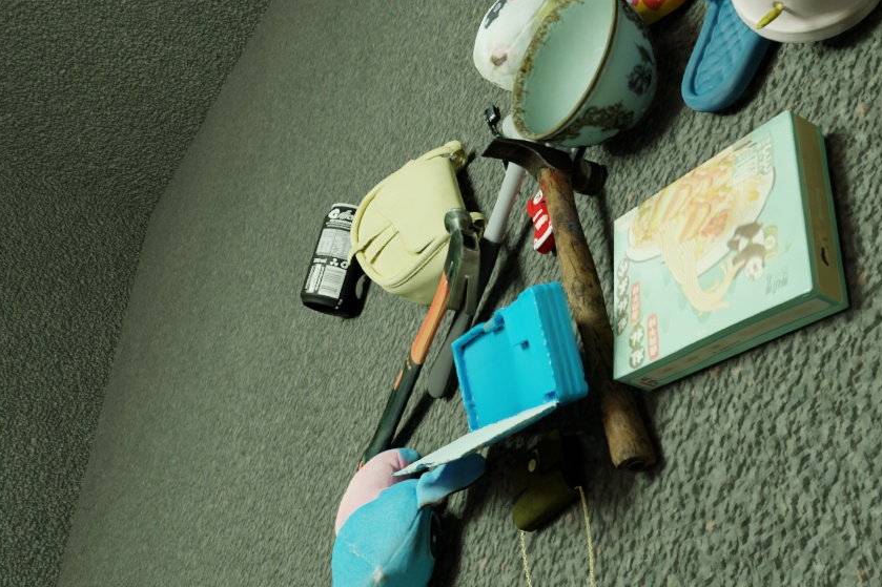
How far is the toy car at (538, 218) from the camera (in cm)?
96.3
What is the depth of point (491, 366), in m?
0.74
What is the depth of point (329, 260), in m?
1.31
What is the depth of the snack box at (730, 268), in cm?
70.2
